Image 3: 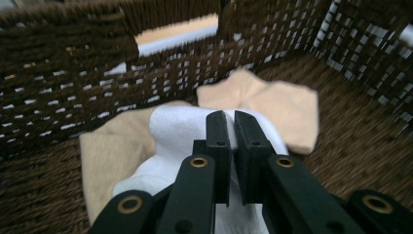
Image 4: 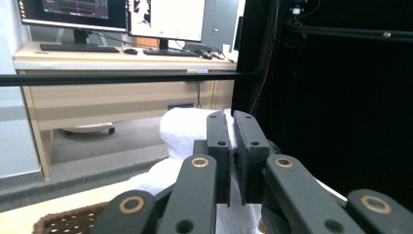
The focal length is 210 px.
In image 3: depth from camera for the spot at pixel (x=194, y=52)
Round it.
Its depth is about 0.20 m.
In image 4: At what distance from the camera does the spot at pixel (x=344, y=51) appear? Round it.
Its depth is about 1.20 m.
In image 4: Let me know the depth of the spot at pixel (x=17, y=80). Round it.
The spot at pixel (x=17, y=80) sits about 0.84 m away.
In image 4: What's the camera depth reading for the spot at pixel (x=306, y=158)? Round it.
The camera is 1.50 m from the spot at pixel (x=306, y=158).
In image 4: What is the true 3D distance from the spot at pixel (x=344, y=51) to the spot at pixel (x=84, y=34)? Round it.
About 1.76 m.
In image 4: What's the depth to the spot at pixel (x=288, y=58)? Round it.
Maybe 1.55 m.
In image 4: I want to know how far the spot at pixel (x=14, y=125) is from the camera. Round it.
Close to 1.12 m.
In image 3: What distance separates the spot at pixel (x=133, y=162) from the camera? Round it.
I'd say 0.17 m.
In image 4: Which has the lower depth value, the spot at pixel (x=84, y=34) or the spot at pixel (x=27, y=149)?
The spot at pixel (x=27, y=149) is closer to the camera.
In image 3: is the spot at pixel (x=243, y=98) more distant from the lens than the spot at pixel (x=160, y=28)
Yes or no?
yes
